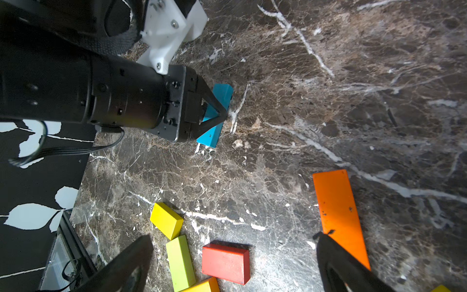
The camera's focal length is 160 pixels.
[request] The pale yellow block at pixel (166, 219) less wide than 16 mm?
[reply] no
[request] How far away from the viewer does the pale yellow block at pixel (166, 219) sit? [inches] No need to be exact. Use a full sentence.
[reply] The estimated depth of the pale yellow block at pixel (166, 219) from the camera is 10 in.
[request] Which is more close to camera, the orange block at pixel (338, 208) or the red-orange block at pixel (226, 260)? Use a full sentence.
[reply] Weighing the orange block at pixel (338, 208) against the red-orange block at pixel (226, 260) for camera distance, the nearer is the orange block.
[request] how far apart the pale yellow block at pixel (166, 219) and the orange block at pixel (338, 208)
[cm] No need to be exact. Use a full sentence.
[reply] Measured in 3D, the distance from the pale yellow block at pixel (166, 219) to the orange block at pixel (338, 208) is 23 cm.
